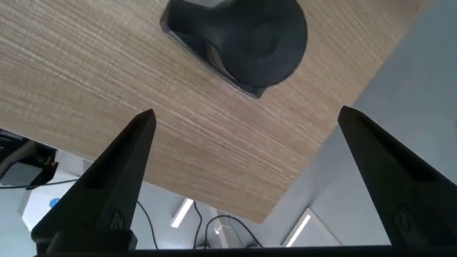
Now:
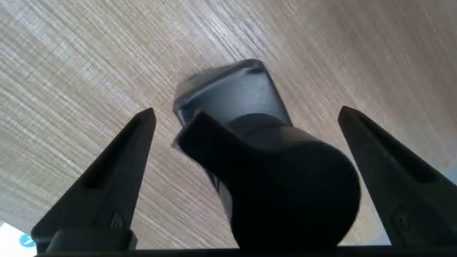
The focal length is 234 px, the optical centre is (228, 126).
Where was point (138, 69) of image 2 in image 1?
out of view
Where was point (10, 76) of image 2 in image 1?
out of view
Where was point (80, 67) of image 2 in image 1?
out of view
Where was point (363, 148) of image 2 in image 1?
on the gripper
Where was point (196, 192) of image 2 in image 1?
[167, 69]
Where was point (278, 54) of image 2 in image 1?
out of view
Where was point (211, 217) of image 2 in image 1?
[189, 93]
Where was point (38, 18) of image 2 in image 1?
out of view
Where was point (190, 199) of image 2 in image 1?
[163, 77]
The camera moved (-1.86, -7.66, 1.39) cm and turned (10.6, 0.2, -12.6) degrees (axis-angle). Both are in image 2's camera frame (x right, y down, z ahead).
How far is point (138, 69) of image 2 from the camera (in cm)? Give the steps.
Same point in image 1: out of view, so can't triangulate
Estimated depth ≈ 16.1 cm
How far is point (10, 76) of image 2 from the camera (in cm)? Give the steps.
Same point in image 1: out of view, so can't triangulate
Estimated depth ≈ 14.6 cm
